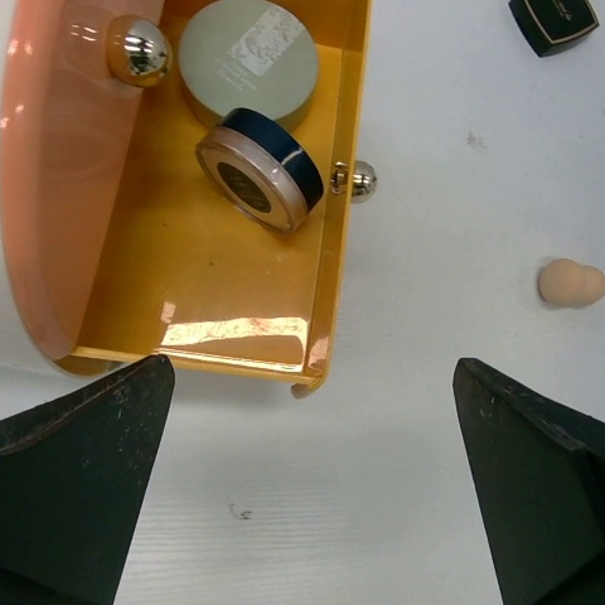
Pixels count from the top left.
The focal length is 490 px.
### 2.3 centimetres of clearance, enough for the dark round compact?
No.

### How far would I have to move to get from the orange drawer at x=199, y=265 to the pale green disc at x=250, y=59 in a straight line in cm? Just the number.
11.4

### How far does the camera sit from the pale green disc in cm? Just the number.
26.5

